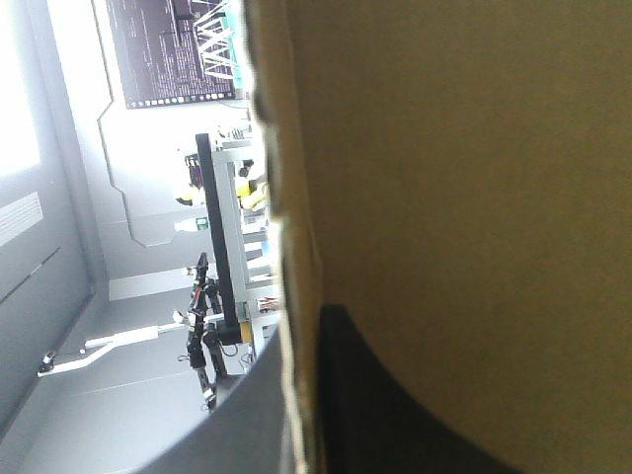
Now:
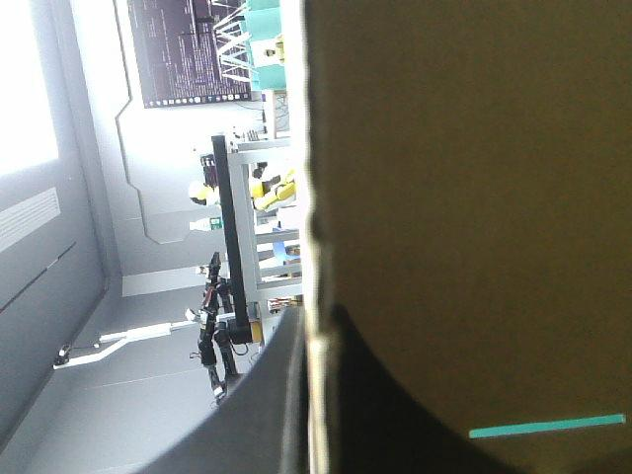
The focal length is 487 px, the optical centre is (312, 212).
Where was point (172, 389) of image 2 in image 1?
[161, 393]
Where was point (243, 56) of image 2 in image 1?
[225, 53]
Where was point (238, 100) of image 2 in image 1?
[222, 99]
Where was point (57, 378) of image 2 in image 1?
[43, 386]
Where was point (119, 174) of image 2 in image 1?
[103, 176]
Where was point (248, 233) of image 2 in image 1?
[235, 233]
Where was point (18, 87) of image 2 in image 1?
out of view
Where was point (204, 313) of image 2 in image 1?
[192, 315]
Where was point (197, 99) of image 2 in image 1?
[180, 99]
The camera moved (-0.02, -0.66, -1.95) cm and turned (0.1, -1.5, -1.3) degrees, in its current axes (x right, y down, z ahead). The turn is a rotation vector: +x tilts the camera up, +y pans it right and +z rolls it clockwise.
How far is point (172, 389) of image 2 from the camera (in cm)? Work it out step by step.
In image 1: (161, 393)
Lens distortion: small
Without the rotation = (161, 393) rotated by (-0.1, 1.5, 1.3) degrees = (171, 389)
Shift in x = 171 - 172 = -1 px, too small to triangulate
Depth by eye ~ 386.6 cm
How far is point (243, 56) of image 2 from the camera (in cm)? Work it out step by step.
In image 1: (225, 53)
Lens distortion: small
Without the rotation = (225, 53) rotated by (-0.1, 1.5, 1.3) degrees = (242, 53)
Shift in y = 53 - 56 = -3 px, too small to triangulate
Depth by eye ~ 307.2 cm
